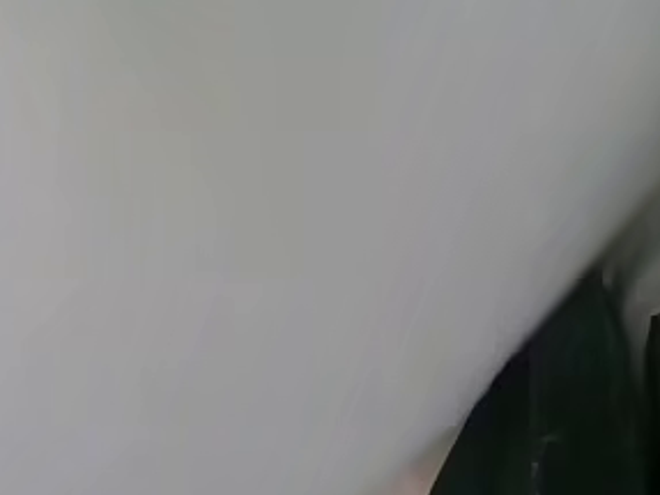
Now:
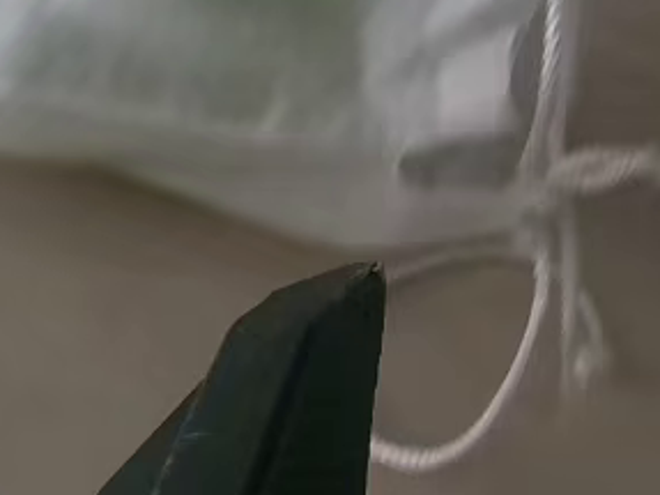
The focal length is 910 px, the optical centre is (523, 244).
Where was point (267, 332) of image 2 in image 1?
on the gripper
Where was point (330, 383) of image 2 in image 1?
on the gripper
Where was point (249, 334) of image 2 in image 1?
on the gripper
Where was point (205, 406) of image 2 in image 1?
on the gripper
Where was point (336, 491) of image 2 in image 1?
on the gripper
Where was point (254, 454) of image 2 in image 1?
on the gripper
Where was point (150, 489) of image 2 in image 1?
on the gripper
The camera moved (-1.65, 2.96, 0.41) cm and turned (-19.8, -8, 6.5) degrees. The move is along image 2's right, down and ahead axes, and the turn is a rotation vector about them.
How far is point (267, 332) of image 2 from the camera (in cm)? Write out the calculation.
In image 1: it moves with the camera, so can't triangulate
Depth: about 7.8 cm
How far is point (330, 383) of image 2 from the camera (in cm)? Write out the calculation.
In image 1: it moves with the camera, so can't triangulate
Depth: about 7.9 cm
